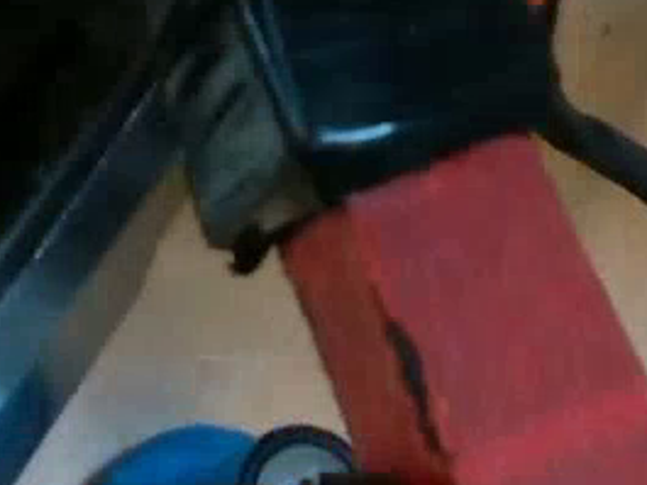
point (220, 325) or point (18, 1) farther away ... point (220, 325)
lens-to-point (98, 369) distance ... 0.30 metres
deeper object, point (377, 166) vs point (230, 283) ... point (230, 283)
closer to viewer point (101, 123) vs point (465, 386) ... point (465, 386)
